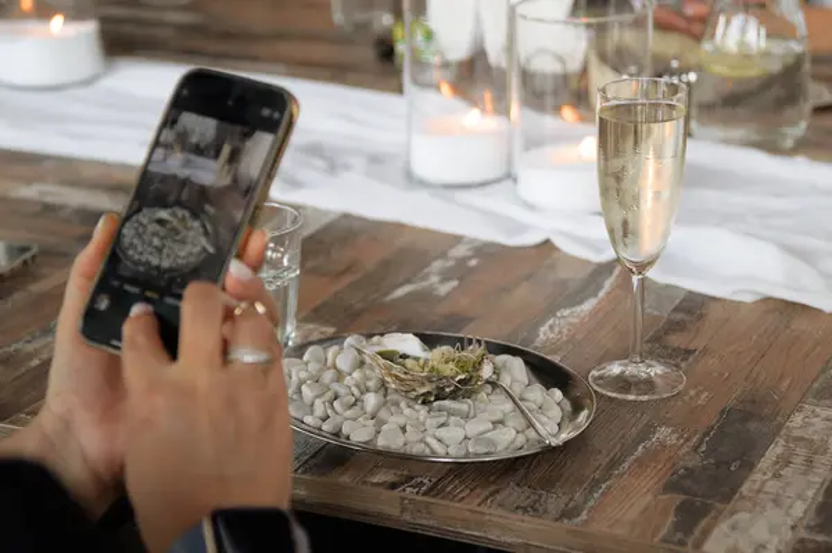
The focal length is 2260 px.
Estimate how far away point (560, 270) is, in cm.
153.8
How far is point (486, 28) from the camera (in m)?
1.693
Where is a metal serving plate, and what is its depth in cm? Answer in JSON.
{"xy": [535, 372], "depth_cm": 132.7}
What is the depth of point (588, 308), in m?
1.466
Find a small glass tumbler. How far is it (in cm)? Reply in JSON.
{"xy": [282, 264], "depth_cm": 142.0}
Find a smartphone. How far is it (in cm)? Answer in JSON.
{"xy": [192, 198], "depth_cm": 120.2}
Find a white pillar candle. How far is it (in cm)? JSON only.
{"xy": [461, 150], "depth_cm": 170.4}
